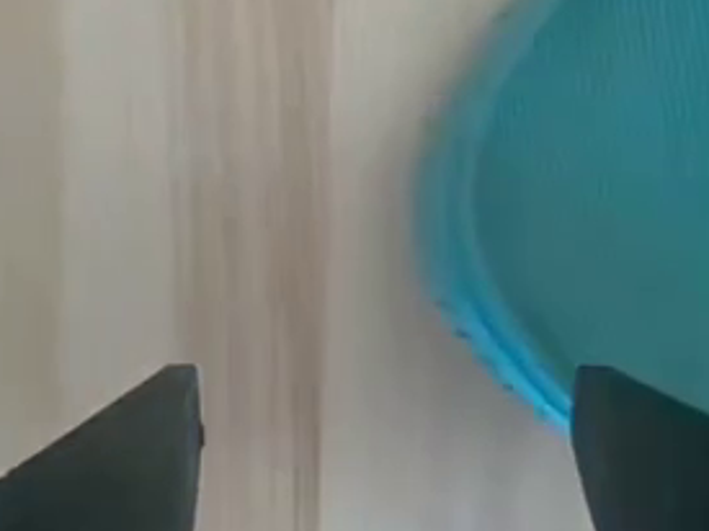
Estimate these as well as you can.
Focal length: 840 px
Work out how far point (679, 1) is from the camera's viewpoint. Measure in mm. 141
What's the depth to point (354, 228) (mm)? 154
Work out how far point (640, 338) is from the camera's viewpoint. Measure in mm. 143
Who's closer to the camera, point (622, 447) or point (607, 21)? point (622, 447)
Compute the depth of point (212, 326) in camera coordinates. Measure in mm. 154
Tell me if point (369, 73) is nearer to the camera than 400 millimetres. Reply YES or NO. YES
